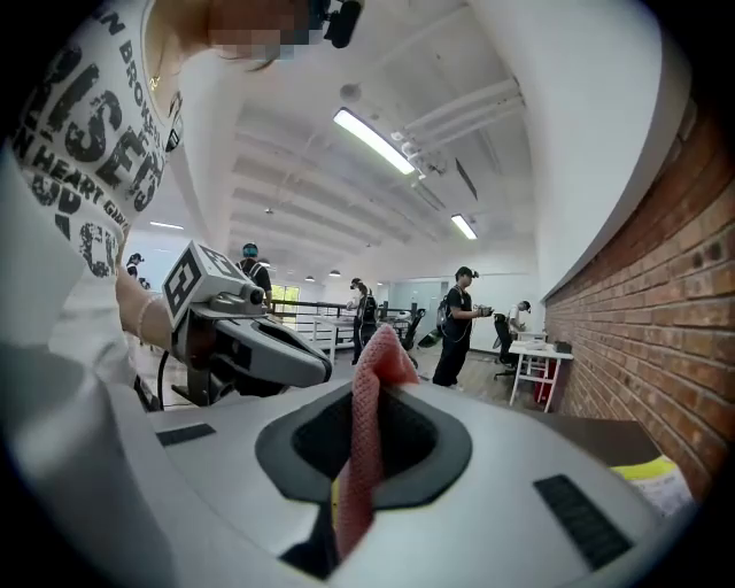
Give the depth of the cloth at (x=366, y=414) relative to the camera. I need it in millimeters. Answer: Around 75 mm.
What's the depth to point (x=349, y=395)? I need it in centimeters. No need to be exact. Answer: Around 8 cm.
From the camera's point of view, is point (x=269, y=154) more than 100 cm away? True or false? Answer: True.
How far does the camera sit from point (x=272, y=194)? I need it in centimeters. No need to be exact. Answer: Around 346 cm.
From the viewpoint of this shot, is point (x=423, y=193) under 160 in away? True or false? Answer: True.
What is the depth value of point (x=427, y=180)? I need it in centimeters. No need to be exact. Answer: Around 229 cm.
